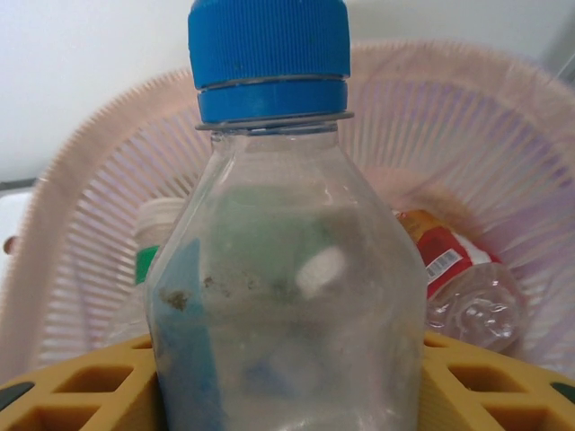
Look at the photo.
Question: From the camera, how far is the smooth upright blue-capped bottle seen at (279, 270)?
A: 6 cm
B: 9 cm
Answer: A

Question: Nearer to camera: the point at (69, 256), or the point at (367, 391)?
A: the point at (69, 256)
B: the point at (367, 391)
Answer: B

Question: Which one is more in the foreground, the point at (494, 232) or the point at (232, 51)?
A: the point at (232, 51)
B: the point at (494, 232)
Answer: A

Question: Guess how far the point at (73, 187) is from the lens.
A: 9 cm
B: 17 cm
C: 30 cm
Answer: B

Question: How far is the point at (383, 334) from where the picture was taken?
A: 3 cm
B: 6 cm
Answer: B

